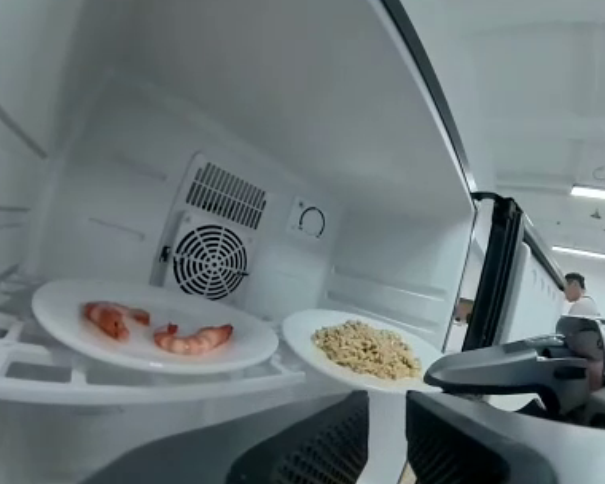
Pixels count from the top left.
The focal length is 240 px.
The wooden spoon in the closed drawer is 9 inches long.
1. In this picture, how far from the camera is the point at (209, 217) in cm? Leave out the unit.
26.9
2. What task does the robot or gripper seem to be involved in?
Handling plates of food in a fridge
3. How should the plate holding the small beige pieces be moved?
Grip it firmly by the rim and keep it level so the loose pieces don't spill.
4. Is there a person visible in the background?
Yes, someone can be seen at the right side of the photo.
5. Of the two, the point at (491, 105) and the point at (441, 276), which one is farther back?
point at (491, 105)
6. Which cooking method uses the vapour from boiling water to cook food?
Steaming
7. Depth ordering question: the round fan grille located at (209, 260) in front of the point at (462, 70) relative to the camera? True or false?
True
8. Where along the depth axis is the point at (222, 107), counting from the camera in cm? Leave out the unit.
20.9
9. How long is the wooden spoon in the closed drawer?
9 inches
